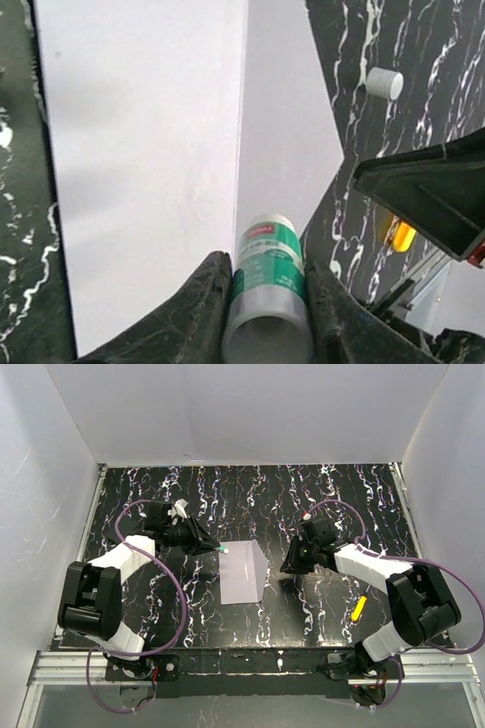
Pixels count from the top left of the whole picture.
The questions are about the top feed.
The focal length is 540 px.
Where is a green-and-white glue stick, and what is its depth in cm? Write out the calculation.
Position in the image: (269, 298)
Edge pixels: (230, 303), (305, 303)
Size in pixels = 305 − 230 = 75 px
True size ≈ 1.6 cm
Depth = focal length × true size / size in pixels = 540 × 1.6 / 75 = 11.5 cm
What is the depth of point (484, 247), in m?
0.33
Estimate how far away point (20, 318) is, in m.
0.21
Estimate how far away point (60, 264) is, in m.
0.22
